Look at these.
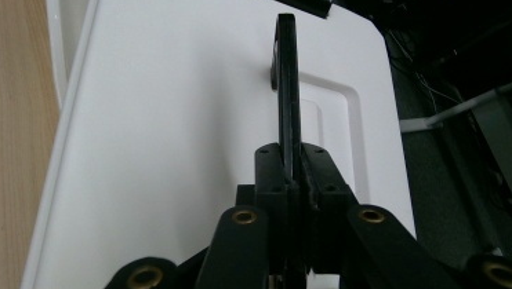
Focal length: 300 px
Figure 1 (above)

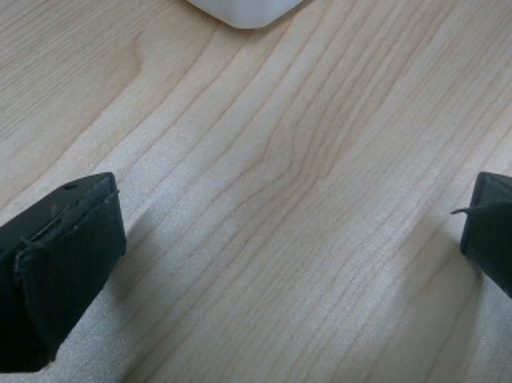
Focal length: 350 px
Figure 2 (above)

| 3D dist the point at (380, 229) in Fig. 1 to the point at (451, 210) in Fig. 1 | 1.683 metres. |
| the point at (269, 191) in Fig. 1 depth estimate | 0.079 metres. |
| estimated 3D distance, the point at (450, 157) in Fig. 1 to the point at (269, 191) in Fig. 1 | 1.807 metres. |
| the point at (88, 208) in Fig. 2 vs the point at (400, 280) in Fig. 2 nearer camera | The point at (88, 208) in Fig. 2. |
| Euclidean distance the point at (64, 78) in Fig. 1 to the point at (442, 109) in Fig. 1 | 1.824 metres. |
